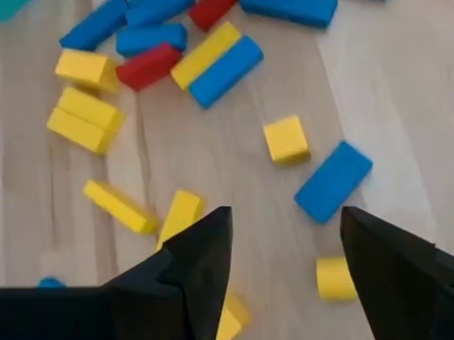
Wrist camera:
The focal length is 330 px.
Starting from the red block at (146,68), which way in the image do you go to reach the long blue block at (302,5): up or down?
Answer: up
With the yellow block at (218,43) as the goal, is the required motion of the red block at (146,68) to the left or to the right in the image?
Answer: right
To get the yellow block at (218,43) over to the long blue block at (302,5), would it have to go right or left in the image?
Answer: right
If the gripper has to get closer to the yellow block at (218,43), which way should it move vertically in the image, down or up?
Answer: up
